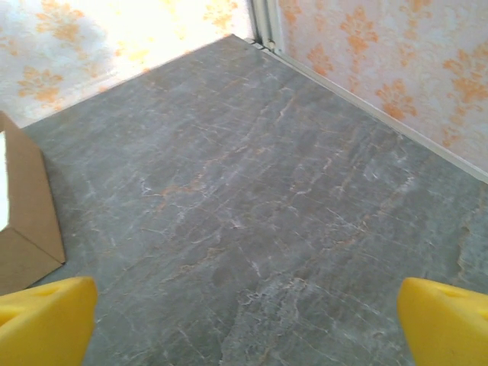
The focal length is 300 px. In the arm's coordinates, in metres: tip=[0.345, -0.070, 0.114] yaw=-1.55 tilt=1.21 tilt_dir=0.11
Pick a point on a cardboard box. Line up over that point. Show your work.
Cardboard box: at (31, 244)
Going straight down, the gripper lands at: (289, 364)
Gap right in the picture: about -0.175 m
Gap up in the picture: about 0.076 m
Picture right, in the arm's axes = (cos(yaw), sin(yaw)) = (cos(-1.55), sin(-1.55)) = (0.021, -1.000)
Picture up, in the arm's axes = (-sin(yaw), cos(yaw)) = (1.000, 0.021)
Move = gap right * picture right + gap up * picture up = -0.175 * (0.021, -1.000) + 0.076 * (1.000, 0.021) = (0.072, 0.177) m
Target = tip + move = (0.345, -0.070) + (0.072, 0.177) = (0.417, 0.107) m
Length of the move = sqrt(0.072^2 + 0.177^2) = 0.191 m
Lined up to begin with (within 0.02 m)? 0.191 >= 0.02, so no
